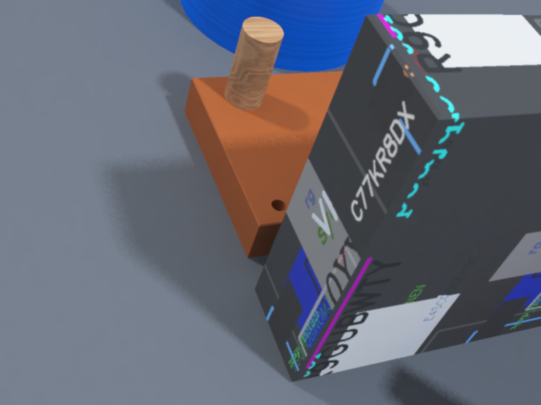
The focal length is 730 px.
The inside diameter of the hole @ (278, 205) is 0.2 inches.
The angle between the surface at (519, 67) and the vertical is 90 deg.
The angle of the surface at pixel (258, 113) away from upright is 88 deg.
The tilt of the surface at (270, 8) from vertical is 0 deg.
